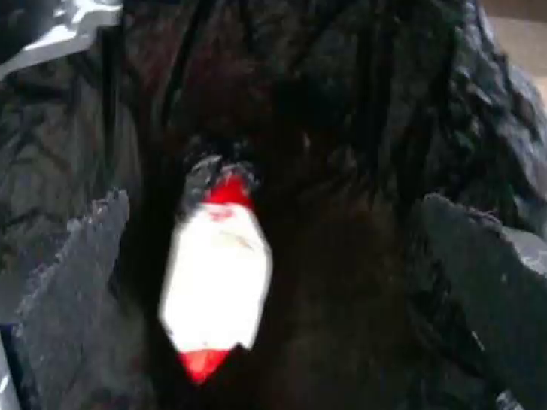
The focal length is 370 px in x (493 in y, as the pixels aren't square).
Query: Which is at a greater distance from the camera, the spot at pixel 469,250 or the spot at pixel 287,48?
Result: The spot at pixel 287,48.
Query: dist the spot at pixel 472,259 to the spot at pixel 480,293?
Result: 0.3 inches.
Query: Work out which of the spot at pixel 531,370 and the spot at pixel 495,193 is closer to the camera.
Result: The spot at pixel 531,370.
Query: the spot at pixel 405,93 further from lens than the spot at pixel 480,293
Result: Yes.
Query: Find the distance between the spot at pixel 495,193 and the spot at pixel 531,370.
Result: 4.0 inches.
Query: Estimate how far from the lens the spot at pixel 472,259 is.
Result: 4.1 inches.
